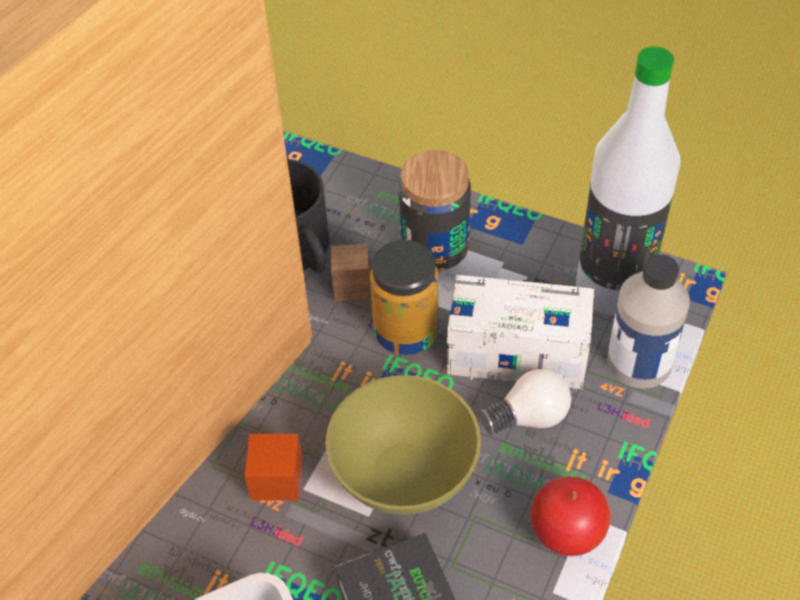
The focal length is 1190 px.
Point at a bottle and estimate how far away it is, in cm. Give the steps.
Location: (630, 186)
Edge pixels: (592, 171), (673, 189)
Size in pixels = √((673 − 592)² + (189 − 171)²) = 83 px
Actual size ≈ 7.3 cm
Distance from the camera = focal length × actual size / size in pixels = 1190 × 7.3 / 83 = 104.7 cm
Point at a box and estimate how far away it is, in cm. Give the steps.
Location: (518, 329)
Edge pixels: (449, 323), (589, 339)
Size in pixels = √((589 − 449)² + (339 − 323)²) = 141 px
Actual size ≈ 12.8 cm
Distance from the camera = focal length × actual size / size in pixels = 1190 × 12.8 / 141 = 108.0 cm
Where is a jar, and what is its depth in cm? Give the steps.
Location: (436, 205)
Edge pixels: (400, 210), (469, 210)
Size in pixels = 469 − 400 = 69 px
Actual size ≈ 6.8 cm
Distance from the camera = focal length × actual size / size in pixels = 1190 × 6.8 / 69 = 117.3 cm
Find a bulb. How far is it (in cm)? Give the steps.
Location: (530, 403)
Edge pixels: (504, 429), (563, 380)
Size in pixels = √((563 − 504)² + (429 − 380)²) = 77 px
Actual size ≈ 7.0 cm
Distance from the camera = focal length × actual size / size in pixels = 1190 × 7.0 / 77 = 108.2 cm
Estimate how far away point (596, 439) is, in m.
1.106
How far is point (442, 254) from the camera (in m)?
1.206
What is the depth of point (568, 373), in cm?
112.2
